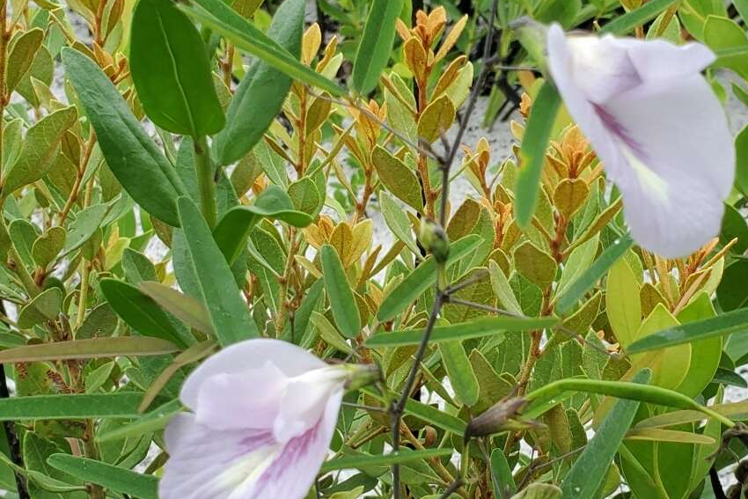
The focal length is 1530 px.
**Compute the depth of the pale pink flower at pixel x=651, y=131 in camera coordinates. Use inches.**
10.9 inches

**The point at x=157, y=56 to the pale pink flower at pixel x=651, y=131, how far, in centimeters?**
11.4 centimeters

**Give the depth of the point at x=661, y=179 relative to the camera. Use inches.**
10.7 inches

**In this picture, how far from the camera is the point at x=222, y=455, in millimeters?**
285 millimeters

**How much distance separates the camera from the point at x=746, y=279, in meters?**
0.533 meters

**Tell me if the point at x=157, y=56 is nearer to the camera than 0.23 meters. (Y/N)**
N

